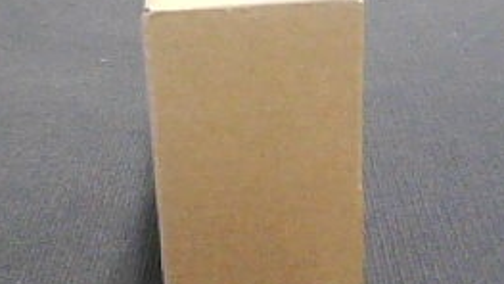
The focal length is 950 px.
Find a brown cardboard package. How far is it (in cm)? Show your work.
Position in the image: (252, 70)
Edges: (148, 96), (363, 96)
Span in pixels = 363 − 148 = 215 px
Real span ≈ 5.6 cm
Depth = focal length × real span ÷ span in pixels = 950 × 5.6 ÷ 215 = 24.7 cm
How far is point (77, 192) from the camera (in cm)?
44.8
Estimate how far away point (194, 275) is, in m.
0.282
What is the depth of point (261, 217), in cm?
27.5
